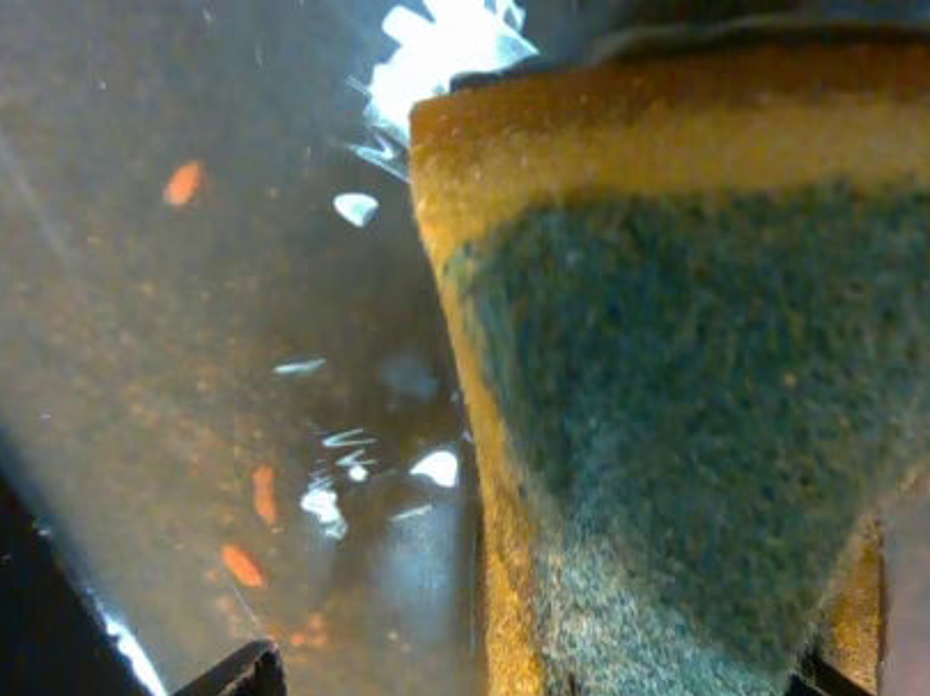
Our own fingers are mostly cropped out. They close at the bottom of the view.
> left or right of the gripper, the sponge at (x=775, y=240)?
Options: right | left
right
